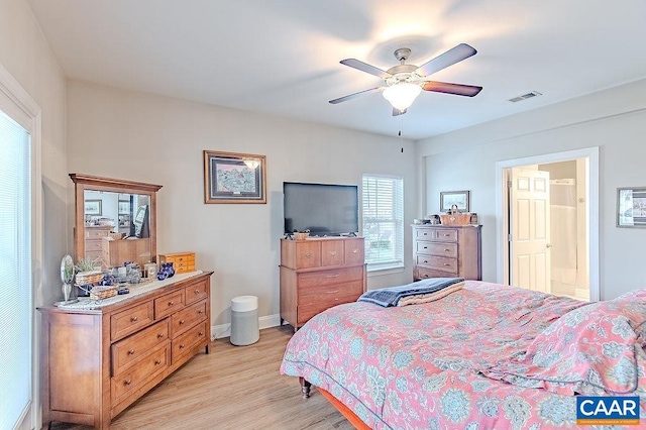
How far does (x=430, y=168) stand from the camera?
5.49 m

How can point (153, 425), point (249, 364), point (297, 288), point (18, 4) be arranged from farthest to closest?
point (297, 288)
point (249, 364)
point (153, 425)
point (18, 4)

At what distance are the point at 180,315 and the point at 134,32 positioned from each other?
2.26 meters

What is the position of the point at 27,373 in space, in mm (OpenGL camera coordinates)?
(-1879, -1012, -2064)

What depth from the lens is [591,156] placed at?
353 cm

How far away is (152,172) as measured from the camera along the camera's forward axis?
345 cm

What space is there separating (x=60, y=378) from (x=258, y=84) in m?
2.79

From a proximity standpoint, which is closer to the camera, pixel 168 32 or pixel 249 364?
pixel 168 32

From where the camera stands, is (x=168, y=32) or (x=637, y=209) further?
(x=637, y=209)

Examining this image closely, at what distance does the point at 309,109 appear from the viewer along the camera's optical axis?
393 centimetres

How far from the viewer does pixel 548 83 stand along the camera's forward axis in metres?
3.17

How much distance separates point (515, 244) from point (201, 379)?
4.21 m

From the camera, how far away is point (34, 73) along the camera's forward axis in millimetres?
2166

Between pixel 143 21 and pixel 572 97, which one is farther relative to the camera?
pixel 572 97

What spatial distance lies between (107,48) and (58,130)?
85cm

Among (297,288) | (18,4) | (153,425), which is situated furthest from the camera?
(297,288)

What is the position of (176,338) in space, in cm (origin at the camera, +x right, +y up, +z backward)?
(-128, -108, -284)

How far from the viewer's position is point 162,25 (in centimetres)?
219

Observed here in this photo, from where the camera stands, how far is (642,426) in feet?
3.42

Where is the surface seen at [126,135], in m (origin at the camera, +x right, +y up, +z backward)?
(-2.01, 0.81, -3.31)

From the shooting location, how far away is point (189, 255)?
3326mm

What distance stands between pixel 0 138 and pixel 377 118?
11.9 feet

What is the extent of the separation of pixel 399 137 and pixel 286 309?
3.29 metres
